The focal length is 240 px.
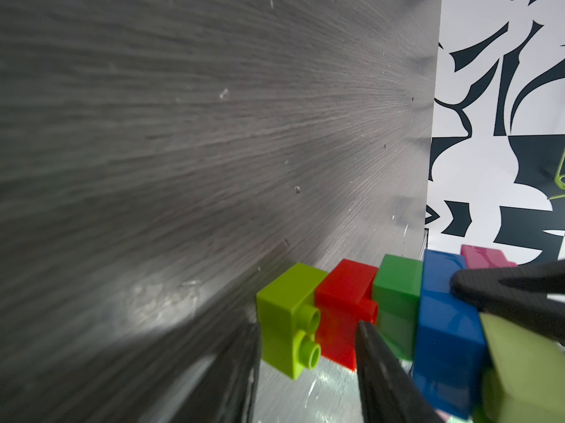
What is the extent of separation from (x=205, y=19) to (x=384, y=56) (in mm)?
175

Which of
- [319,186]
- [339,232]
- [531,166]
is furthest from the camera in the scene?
[531,166]

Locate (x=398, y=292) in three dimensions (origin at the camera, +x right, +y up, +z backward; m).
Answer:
(0.047, -0.030, -0.092)

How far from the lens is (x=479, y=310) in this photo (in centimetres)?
8.3

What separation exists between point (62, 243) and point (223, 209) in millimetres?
38

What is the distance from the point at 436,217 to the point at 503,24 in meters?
0.438

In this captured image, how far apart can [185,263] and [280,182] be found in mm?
47

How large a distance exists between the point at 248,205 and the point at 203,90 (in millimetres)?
37

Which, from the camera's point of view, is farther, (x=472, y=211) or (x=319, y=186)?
(x=472, y=211)

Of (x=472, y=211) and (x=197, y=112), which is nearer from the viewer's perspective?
(x=197, y=112)

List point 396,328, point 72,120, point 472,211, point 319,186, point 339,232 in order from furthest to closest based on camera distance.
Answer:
point 472,211 → point 339,232 → point 319,186 → point 396,328 → point 72,120

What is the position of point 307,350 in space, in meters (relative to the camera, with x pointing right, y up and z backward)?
(0.010, -0.050, -0.093)

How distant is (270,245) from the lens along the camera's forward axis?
103 mm

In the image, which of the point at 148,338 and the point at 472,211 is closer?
the point at 148,338

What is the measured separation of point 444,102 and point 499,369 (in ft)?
2.198

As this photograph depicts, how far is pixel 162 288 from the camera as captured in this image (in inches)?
2.70

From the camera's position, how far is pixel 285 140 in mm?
98

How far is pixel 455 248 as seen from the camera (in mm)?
637

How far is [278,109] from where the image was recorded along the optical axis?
9.3cm

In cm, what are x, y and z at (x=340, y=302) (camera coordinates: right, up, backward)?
(2.3, -3.3, -9.2)

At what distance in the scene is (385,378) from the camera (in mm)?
65

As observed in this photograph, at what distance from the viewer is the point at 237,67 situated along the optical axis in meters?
0.075

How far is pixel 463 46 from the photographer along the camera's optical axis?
1.649ft
